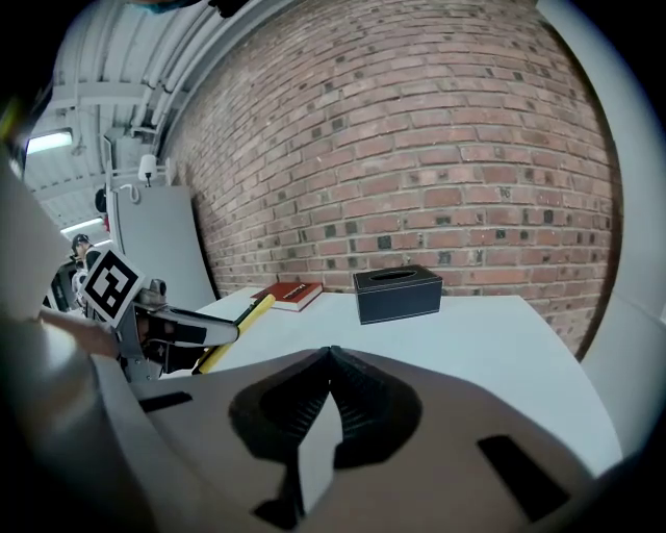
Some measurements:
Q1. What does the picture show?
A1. A wide-angle view from a gripper shows a white table with a dark box and a red book on it, beside a brick wall, with other equipment at the left.

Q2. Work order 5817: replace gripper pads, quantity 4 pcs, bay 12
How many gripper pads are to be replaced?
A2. 4 pcs

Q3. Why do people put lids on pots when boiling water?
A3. A lid traps heat, so the water boils faster.

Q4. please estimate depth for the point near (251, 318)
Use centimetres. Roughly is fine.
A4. Estimated at 20 centimetres.

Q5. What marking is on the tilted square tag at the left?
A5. It has a black-and-white blocky pattern, like a fiducial marker.

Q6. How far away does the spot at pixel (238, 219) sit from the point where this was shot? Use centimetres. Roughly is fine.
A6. It's roughly 71 centimetres from the lens.

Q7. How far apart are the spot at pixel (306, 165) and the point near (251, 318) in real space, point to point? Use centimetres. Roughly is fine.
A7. That's roughly 52 centimetres.

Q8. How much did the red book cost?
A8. The photo can't tell me that.

